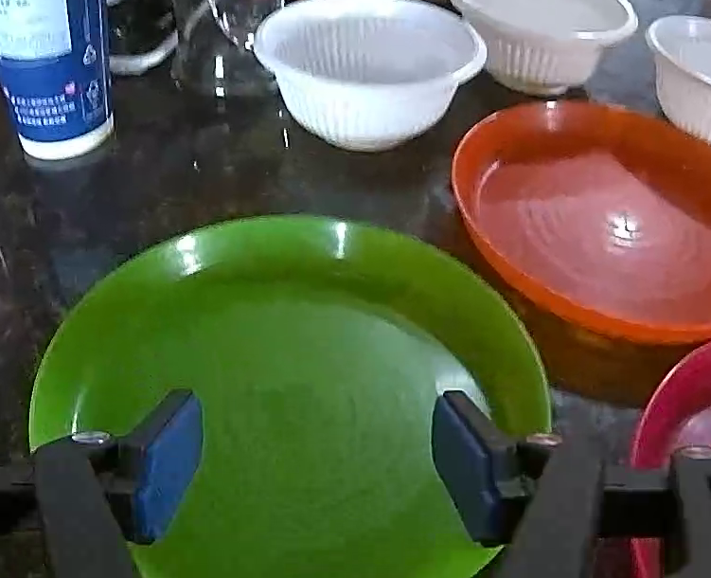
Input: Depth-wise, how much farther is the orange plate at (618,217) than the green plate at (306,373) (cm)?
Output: 8.5
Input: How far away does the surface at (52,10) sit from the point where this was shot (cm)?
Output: 33.2
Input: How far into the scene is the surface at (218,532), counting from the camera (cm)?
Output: 23.7
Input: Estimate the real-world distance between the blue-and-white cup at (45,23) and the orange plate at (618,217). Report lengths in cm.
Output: 33.1
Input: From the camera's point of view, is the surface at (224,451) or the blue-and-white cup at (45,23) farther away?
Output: blue-and-white cup at (45,23)
